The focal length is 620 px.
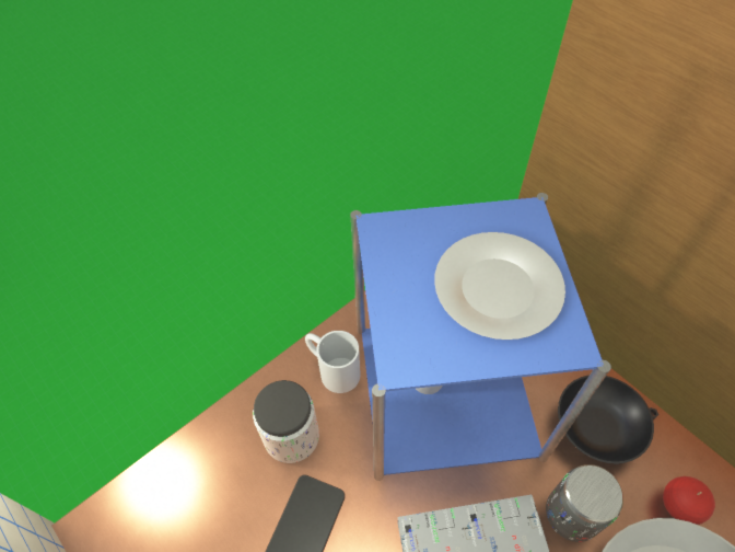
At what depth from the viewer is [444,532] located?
0.856 meters

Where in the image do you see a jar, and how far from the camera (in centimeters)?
(584, 503), 79.6 centimeters

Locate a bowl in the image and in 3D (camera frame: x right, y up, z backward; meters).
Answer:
[609, 422], at (0.380, -0.229, -0.969)

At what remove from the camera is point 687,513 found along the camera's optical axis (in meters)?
0.848

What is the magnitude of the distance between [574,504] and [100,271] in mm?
1884

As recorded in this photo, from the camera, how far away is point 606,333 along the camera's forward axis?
4.678 feet

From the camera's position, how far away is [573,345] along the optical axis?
70.2 cm

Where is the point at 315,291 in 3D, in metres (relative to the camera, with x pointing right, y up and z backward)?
(-0.180, -0.055, -2.129)

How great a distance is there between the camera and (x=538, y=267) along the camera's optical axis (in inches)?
29.58

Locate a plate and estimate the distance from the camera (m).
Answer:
(500,285), 0.745 m

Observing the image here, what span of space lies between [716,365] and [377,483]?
74.4 centimetres

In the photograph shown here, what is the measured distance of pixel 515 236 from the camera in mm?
775

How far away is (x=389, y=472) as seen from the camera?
0.928 m

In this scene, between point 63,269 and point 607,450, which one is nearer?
point 607,450

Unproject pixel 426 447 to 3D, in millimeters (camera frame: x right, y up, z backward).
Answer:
(90, -264, -949)

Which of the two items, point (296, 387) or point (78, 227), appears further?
point (78, 227)

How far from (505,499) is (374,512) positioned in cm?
19.0

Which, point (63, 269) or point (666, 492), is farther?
point (63, 269)

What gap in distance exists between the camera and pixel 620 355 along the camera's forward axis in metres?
1.432

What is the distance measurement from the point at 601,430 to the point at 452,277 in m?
0.415
